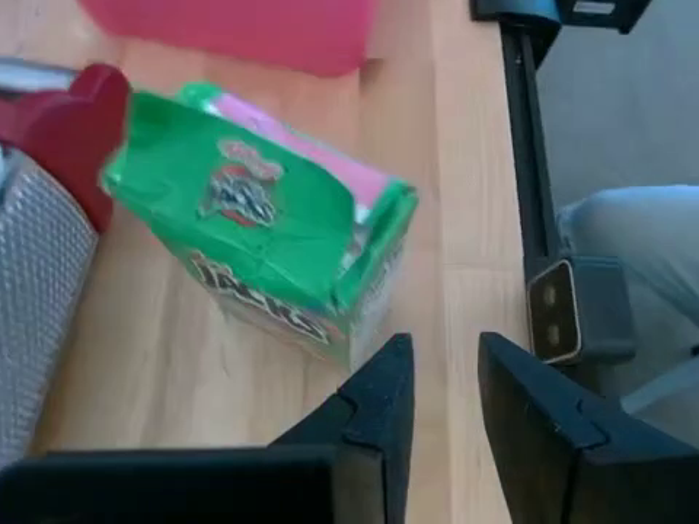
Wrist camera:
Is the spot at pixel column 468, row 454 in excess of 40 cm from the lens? Nope.
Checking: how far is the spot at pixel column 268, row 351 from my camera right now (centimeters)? ~23.2 cm.
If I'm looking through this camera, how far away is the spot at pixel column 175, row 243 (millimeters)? ~142 mm.
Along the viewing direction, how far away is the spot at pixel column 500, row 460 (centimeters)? ~8.7 cm.
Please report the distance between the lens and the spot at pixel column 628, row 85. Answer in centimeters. ~122.5 cm.
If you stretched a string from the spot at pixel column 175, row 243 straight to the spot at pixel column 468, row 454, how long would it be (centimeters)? ~15.6 cm.
